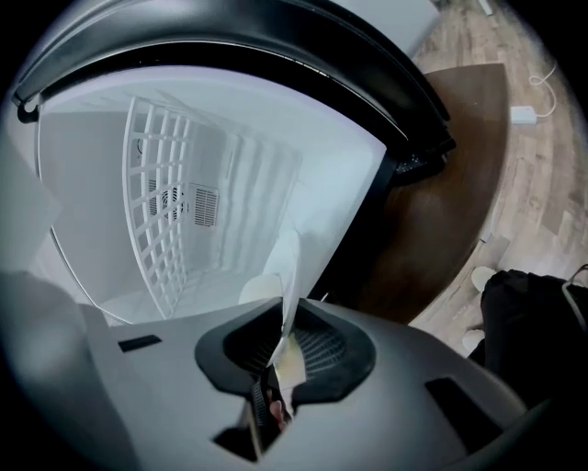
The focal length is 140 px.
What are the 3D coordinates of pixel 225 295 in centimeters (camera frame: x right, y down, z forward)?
(-16.9, 16.0, 31.4)

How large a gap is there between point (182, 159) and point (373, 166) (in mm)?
263

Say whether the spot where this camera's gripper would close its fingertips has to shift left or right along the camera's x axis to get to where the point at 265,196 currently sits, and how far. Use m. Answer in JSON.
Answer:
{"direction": "left", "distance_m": 0.052}

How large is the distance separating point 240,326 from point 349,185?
0.133 metres

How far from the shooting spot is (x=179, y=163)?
0.170 metres

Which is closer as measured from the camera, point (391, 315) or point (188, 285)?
point (391, 315)

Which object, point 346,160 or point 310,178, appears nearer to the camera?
point 346,160

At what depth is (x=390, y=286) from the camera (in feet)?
0.374

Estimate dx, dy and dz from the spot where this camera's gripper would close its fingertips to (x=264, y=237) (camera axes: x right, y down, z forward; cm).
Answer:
(-6.6, -3.9, 24.6)

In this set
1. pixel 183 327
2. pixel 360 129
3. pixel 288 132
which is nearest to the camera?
pixel 183 327

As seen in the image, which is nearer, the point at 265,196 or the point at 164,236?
the point at 164,236

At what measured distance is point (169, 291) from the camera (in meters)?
0.205

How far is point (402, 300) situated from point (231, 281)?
0.381m

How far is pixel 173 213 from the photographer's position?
193mm

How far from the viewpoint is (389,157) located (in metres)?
0.095

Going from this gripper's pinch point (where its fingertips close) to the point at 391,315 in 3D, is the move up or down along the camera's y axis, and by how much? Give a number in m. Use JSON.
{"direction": "down", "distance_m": 0.026}

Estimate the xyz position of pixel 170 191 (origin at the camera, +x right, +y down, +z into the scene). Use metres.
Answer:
(-0.188, -0.062, 0.169)

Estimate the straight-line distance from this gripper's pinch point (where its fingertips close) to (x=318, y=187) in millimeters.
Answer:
133

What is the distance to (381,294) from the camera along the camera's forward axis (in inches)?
4.75

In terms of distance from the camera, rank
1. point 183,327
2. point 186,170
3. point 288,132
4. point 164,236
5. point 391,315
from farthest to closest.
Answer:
point 186,170 → point 164,236 → point 288,132 → point 391,315 → point 183,327

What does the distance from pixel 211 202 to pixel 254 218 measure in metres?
0.106

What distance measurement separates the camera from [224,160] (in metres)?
0.248

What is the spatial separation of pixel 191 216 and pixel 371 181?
35.9 centimetres

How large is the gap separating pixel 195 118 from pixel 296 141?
152mm

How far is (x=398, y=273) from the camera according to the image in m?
0.110

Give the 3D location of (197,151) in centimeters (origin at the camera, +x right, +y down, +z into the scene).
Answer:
(-18.4, -15.8, 21.8)

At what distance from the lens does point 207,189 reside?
0.883 feet
